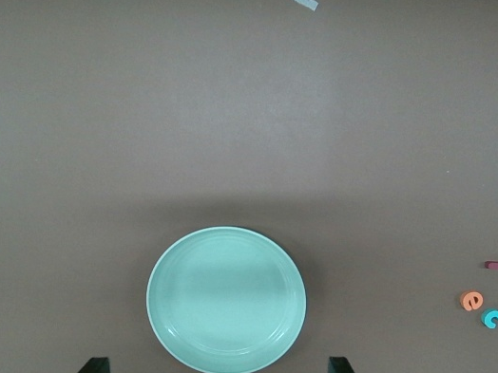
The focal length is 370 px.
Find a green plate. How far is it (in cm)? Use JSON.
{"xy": [226, 293], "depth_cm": 47.2}
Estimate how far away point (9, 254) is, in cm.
47.3
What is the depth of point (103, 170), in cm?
45.0
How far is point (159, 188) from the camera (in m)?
0.45
